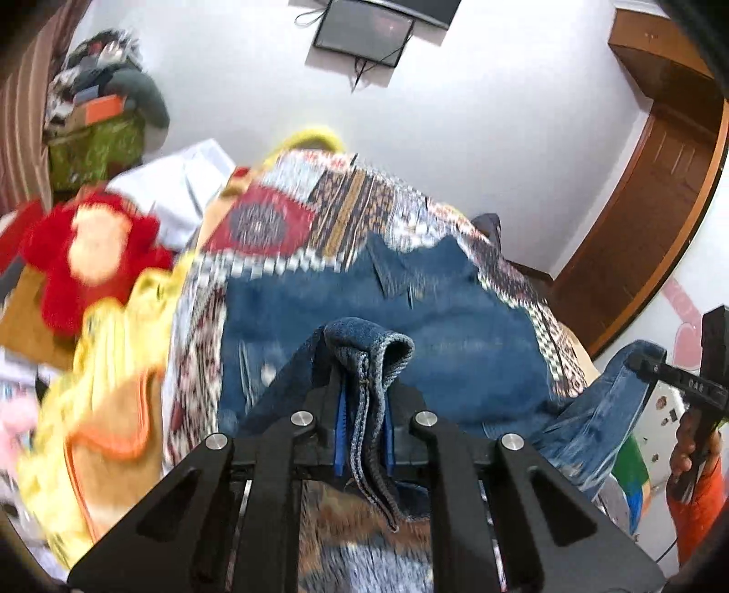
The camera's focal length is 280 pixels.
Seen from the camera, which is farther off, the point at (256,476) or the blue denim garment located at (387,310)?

The blue denim garment located at (387,310).

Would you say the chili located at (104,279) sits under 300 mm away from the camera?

Not found.

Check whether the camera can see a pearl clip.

No.

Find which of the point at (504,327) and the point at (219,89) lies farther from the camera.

The point at (219,89).

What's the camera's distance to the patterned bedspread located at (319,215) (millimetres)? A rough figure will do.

560 mm.

